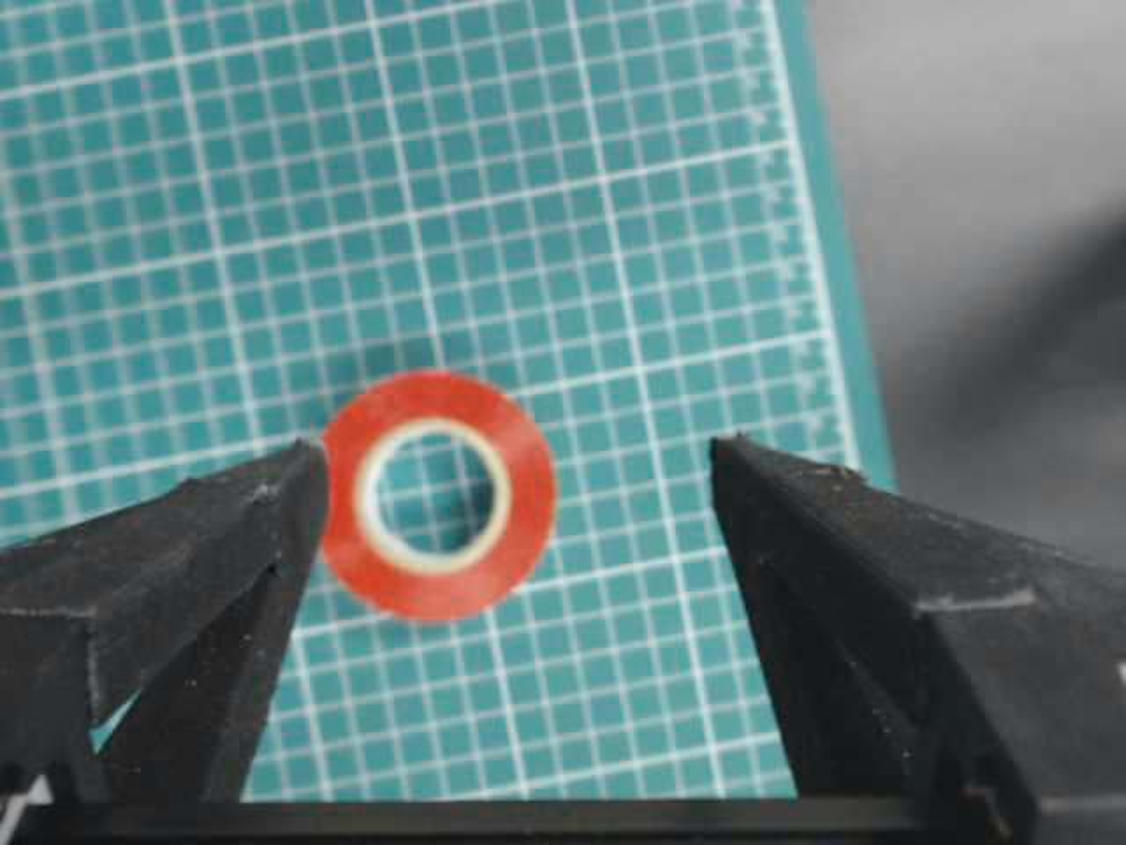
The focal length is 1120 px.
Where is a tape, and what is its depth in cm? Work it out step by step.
Location: (419, 585)
Opposite edges: (437, 620), (441, 372)
Span in pixels = √((441 − 437)² + (620 − 372)²) = 248 px
Physical span ≈ 5.9 cm
Distance from the camera = focal length × physical span ÷ span in pixels = 1120 × 5.9 ÷ 248 = 26.6 cm
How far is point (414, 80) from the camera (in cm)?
28.4
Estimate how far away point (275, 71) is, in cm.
28.5
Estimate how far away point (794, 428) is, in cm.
28.5
